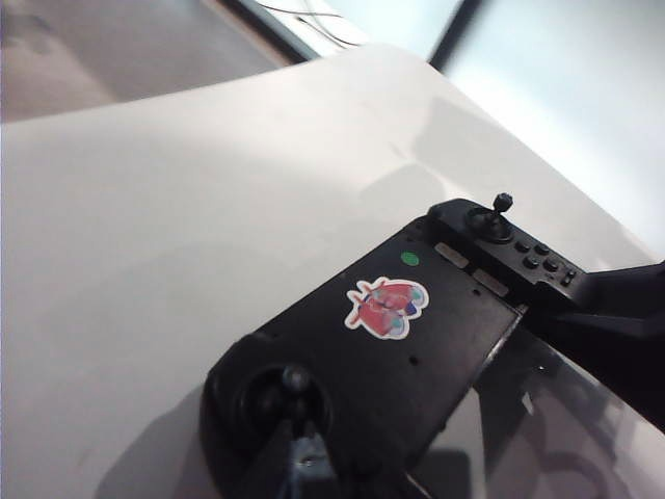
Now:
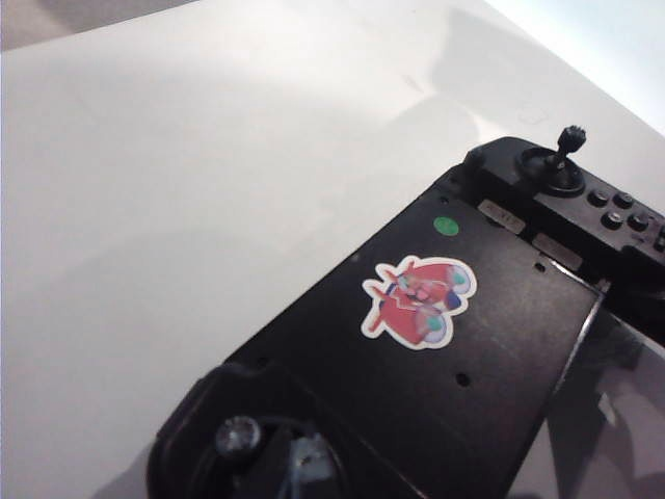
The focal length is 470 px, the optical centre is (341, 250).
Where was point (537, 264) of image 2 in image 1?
[475, 290]
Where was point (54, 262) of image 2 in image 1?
[131, 256]
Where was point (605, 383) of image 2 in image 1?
[528, 384]
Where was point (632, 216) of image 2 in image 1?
[547, 261]
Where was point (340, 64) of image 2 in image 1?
[340, 134]
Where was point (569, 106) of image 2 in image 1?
[524, 178]
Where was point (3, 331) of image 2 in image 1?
[96, 297]
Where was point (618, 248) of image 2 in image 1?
[534, 283]
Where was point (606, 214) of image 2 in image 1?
[527, 258]
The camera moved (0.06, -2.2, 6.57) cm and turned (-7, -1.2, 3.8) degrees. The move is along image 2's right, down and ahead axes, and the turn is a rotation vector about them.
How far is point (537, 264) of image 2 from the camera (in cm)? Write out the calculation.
Same point in image 1: (475, 290)
Lens distortion: small
With the camera's turn undone = (475, 290) rotated by (7, 1.2, -3.8) degrees = (486, 223)
Parallax in x = 486 − 537 = -51 px
Pixels from centre = 486 − 341 = 145 px
Depth = (focal length × move right − pixels from centre × move ahead) ÷ parallax = (470 × 0.06 − 145 × 6.57) ÷ (-51) = (28.2 − 952.65) ÷ (-51) = -924.45 ÷ (-51) = 18.1 cm
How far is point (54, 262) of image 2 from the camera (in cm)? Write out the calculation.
Same point in image 1: (131, 256)
Lens distortion: small
With the camera's turn undone = (131, 256) rotated by (7, 1.2, -3.8) degrees = (141, 212)
Parallax in x = 141 − 54 = 87 px
Pixels from centre = 141 − 341 = -200 px
Depth = (focal length × move right − pixels from centre × move ahead) ÷ parallax = (470 × 0.06 − (-200) × 6.57) ÷ 87 = (28.2 − (-1314)) ÷ 87 = 1342.2 ÷ 87 = 15.4 cm
